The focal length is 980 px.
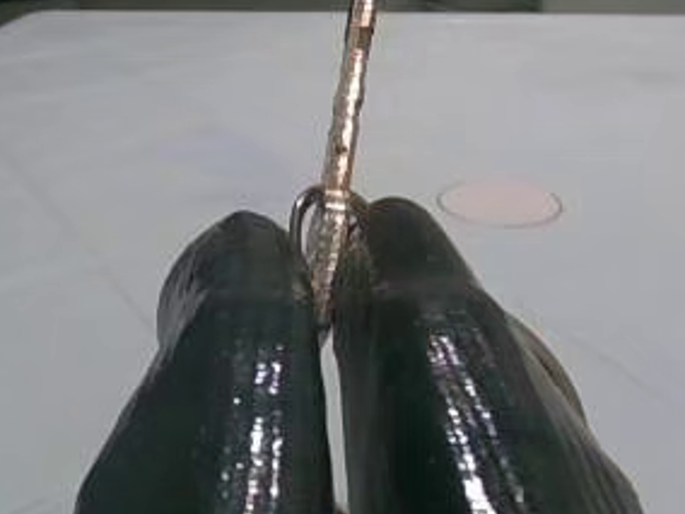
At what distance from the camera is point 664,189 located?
414 mm

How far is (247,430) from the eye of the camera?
0.06 m

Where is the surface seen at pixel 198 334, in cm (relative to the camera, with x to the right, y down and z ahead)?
(-1.1, 0.6, 7.3)

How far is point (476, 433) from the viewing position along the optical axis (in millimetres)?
66

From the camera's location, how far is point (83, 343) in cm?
28.9

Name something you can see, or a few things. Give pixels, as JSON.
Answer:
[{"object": "key", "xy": [341, 117]}]

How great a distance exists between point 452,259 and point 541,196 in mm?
327

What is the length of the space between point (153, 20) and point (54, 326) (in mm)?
506

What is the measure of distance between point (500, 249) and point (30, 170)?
21.3 cm

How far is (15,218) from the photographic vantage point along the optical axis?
14.94 inches

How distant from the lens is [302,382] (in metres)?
0.07

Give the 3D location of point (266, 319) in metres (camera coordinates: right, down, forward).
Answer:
(-0.006, 0.005, 0.074)

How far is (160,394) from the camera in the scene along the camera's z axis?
0.07 metres

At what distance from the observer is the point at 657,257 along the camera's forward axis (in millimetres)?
356
